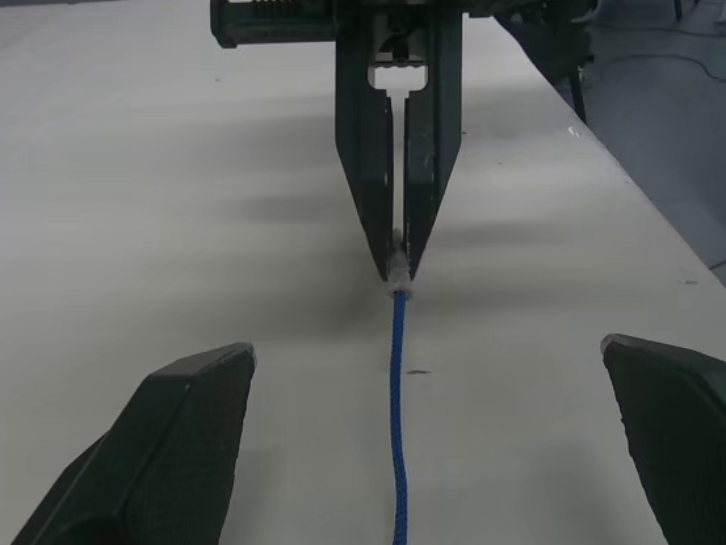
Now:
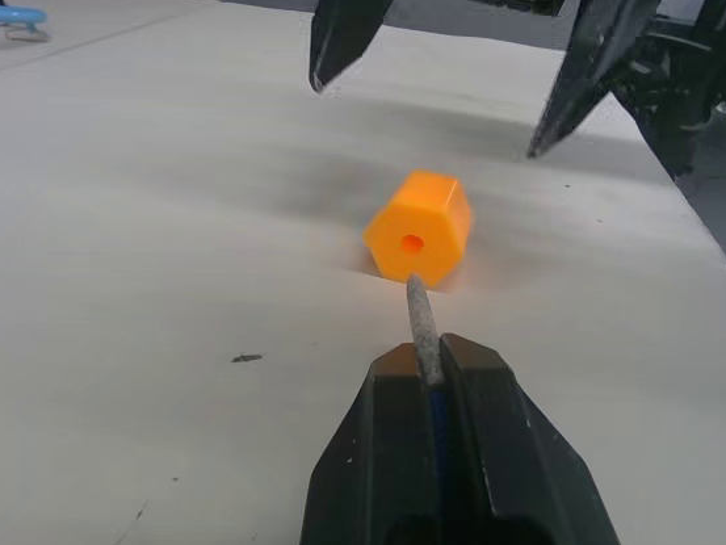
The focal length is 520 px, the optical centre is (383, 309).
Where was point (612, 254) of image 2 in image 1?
[518, 196]
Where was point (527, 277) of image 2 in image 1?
[442, 244]
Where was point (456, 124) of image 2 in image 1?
hidden
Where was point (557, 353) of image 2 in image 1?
[483, 315]
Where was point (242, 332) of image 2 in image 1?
hidden
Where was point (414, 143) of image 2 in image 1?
[306, 126]
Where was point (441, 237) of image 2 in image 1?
moved
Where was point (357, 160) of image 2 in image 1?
[254, 161]
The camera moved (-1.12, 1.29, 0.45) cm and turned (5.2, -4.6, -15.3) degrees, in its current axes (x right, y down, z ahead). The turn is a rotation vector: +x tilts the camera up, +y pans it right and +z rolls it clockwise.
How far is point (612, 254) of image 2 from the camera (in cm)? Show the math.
Match in image 1: (518, 196)
Lens distortion: small
Corrected for the turn = (518, 196) rotated by (-5.2, 4.6, 15.3) degrees = (581, 287)
Shift in y = 287 − 254 = 33 px
Pixels from centre = 287 − 309 = -22 px
Depth = (focal length × move down − pixels from centre × move ahead) / shift = (520 × 1.29 − (-22) × 0.45) / 33 = (670.8 − (-9.9)) / 33 = 680.7 / 33 = 20.6 cm
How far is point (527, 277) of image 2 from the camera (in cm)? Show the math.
Match in image 1: (442, 244)
Lens distortion: small
Corrected for the turn = (442, 244) rotated by (-5.2, 4.6, 15.3) degrees = (493, 314)
Shift in y = 314 − 277 = 37 px
Pixels from centre = 314 − 309 = 5 px
Depth = (focal length × move down − pixels from centre × move ahead) / shift = (520 × 1.29 − 5 × 0.45) / 37 = (670.8 − 2.25) / 37 = 668.55 / 37 = 18.1 cm
